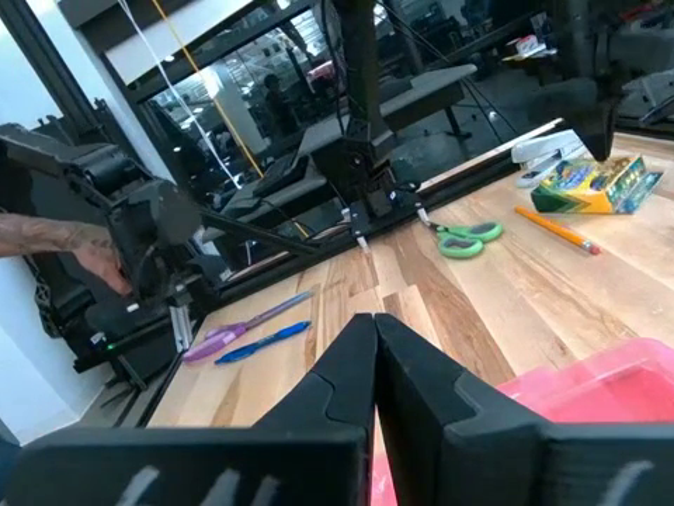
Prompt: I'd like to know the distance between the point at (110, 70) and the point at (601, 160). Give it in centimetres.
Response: 385.2

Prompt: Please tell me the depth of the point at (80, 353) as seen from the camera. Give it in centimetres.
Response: 84.0

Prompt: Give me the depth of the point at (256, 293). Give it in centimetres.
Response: 78.5

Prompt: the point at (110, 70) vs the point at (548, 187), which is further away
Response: point at (110, 70)

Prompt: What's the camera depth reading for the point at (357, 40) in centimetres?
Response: 60.9

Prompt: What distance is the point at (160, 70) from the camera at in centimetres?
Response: 359.1

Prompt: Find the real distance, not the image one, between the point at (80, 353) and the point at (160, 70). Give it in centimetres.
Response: 333.1

